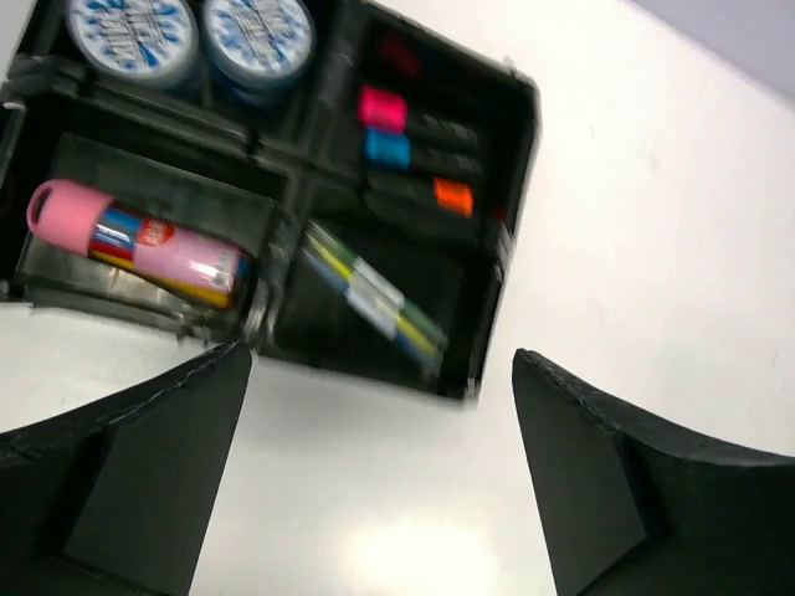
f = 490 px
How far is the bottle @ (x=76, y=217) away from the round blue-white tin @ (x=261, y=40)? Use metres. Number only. 0.154
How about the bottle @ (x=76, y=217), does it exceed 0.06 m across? no
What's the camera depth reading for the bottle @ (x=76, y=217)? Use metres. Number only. 0.288
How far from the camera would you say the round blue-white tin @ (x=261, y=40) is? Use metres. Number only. 0.295
